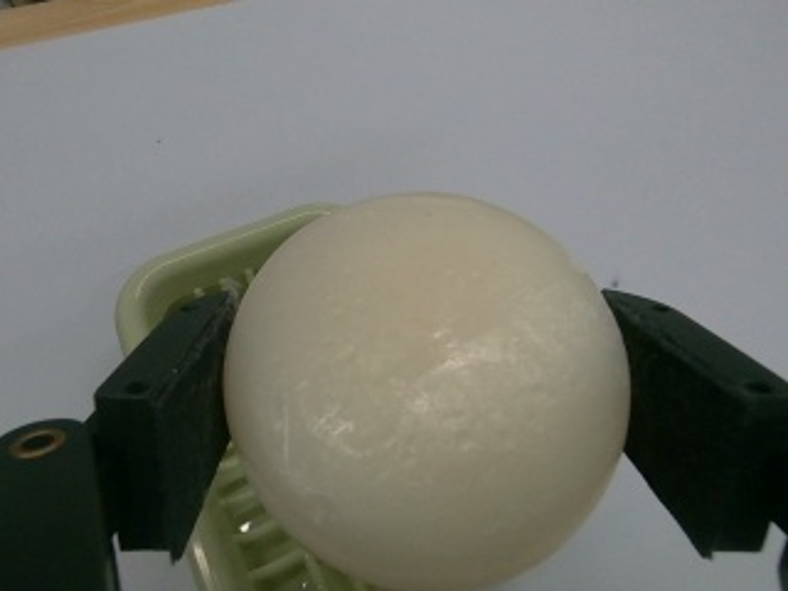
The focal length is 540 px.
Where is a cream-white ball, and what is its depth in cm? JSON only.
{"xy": [427, 363], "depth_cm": 7.2}
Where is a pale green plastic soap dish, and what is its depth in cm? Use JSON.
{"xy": [245, 555], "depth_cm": 13.7}
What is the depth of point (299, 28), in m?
0.280
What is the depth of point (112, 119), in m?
0.238
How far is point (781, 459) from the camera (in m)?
0.067
